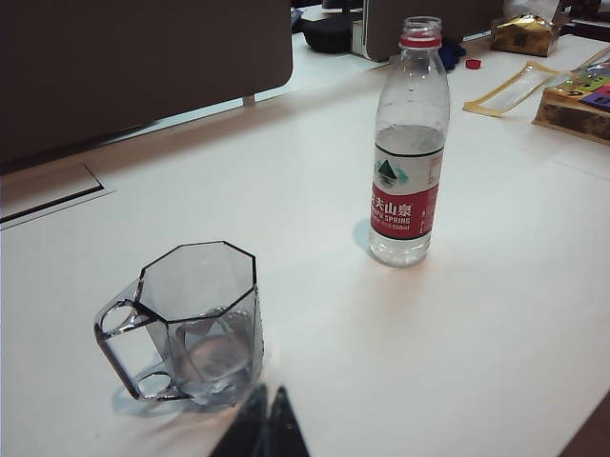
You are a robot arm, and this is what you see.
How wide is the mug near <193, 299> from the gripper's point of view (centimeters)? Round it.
About 10 cm.
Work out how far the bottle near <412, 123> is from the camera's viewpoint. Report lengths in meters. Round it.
About 0.36 m.
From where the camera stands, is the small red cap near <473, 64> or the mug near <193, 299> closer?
The mug.
